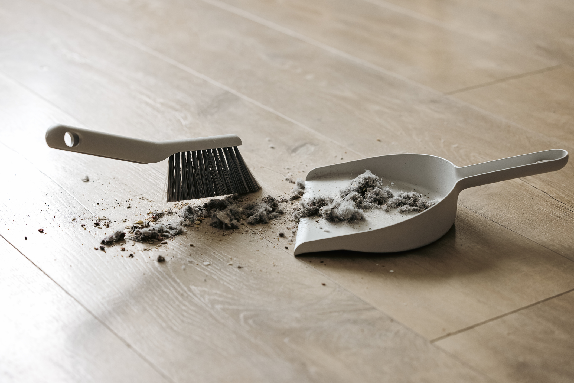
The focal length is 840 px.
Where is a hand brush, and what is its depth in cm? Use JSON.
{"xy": [183, 162], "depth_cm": 95.0}
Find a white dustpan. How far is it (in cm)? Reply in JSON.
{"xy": [407, 178], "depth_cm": 98.7}
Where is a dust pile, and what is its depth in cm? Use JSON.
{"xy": [360, 200], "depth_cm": 94.8}
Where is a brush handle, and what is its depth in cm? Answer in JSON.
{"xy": [130, 143], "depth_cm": 90.5}
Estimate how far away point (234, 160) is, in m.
0.980
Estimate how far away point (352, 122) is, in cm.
120.6
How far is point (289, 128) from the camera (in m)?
1.186
